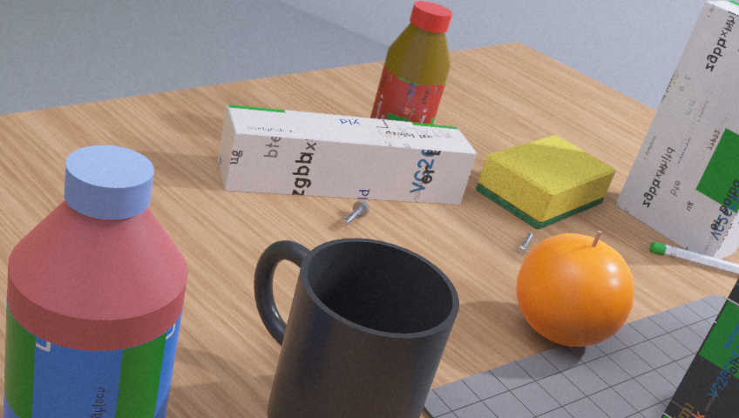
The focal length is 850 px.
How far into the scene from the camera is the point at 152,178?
0.302 metres

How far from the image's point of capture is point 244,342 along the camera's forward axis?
45.5 centimetres

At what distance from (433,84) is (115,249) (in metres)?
0.383

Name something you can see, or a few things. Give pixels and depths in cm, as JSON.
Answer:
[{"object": "sponge", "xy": [545, 180], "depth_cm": 64.0}, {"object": "bottle", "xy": [416, 68], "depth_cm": 62.9}, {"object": "mug", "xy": [346, 352], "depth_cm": 35.7}, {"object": "box", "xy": [694, 144], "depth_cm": 65.0}]

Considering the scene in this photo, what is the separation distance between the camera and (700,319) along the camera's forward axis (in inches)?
22.93

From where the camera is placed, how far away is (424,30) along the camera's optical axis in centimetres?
62.7

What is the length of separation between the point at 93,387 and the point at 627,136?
2.204 feet

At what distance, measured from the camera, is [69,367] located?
1.000ft

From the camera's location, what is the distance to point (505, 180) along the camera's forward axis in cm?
65.1

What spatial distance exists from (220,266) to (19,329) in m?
0.205

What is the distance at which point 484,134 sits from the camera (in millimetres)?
776

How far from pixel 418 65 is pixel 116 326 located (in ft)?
1.252

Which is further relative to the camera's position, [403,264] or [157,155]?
[157,155]

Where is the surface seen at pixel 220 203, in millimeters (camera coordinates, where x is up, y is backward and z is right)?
(4, -569, -100)

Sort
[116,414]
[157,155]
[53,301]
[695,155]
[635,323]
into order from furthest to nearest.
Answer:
[695,155] → [157,155] → [635,323] → [116,414] → [53,301]

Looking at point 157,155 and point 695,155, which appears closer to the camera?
point 157,155

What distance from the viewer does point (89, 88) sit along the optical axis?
2.502m

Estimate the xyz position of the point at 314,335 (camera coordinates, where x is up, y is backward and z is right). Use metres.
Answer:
(-0.054, -0.364, -0.024)
